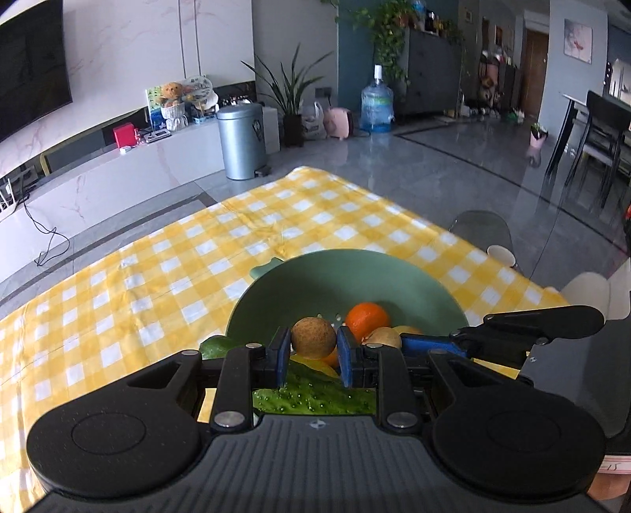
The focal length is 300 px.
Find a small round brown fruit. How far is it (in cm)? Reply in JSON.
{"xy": [314, 341], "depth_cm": 14.0}
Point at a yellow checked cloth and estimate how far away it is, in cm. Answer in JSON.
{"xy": [167, 291], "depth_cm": 36.2}
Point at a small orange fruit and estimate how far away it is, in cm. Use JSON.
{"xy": [364, 317], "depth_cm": 27.6}
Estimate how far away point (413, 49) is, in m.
2.023
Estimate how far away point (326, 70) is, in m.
2.026
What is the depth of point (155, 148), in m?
1.344
